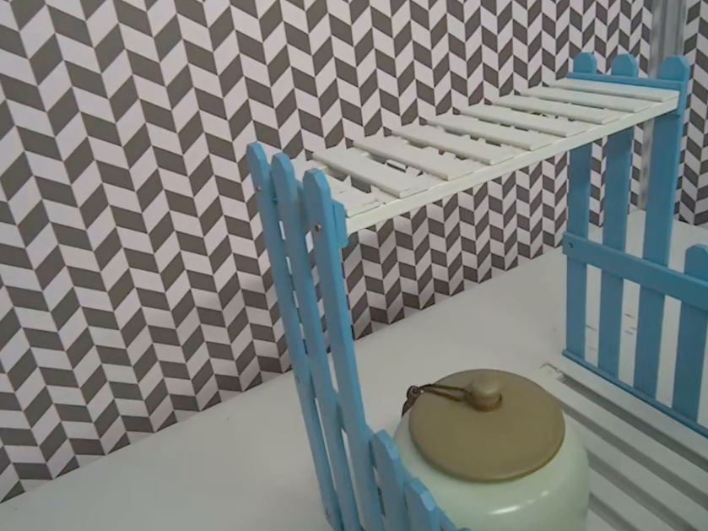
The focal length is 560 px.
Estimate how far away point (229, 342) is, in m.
0.637
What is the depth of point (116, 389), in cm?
58.6
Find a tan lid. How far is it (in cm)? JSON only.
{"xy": [485, 439], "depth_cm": 35.1}
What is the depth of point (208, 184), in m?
0.576
